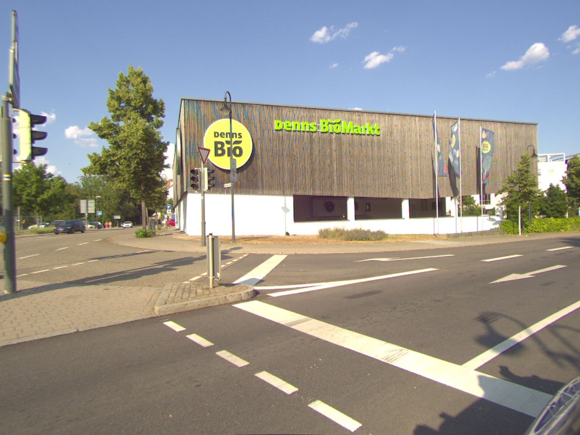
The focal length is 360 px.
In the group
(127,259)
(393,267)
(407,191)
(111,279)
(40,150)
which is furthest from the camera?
(407,191)

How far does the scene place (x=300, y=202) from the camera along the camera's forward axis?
100 feet

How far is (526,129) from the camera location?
30.4m

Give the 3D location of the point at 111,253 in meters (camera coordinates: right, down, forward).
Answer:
(-6.68, 1.30, 13.33)

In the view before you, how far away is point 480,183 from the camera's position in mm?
28738

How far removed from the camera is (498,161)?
1157 inches

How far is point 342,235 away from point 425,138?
489 inches

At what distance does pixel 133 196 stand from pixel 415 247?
15749 millimetres

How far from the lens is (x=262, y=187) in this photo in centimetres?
2291

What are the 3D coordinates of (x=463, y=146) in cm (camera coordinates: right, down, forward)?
(1349, -533, 2827)

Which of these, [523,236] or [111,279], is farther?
[523,236]

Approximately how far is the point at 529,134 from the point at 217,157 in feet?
85.8

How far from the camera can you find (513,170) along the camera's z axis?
29909 millimetres

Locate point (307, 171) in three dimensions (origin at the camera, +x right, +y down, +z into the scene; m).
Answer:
(1.15, -2.97, 23.93)

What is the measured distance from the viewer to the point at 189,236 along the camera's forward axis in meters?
20.9

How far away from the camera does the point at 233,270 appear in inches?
362

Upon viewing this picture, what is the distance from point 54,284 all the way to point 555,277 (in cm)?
1109

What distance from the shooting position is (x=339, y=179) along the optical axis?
24.7 meters

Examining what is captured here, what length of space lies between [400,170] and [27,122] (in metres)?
23.7

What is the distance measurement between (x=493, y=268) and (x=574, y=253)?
6523mm

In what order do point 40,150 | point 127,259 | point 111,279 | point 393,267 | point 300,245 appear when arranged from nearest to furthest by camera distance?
point 40,150 < point 111,279 < point 393,267 < point 127,259 < point 300,245

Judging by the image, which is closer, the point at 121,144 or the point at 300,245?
the point at 300,245

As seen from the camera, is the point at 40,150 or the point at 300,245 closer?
the point at 40,150
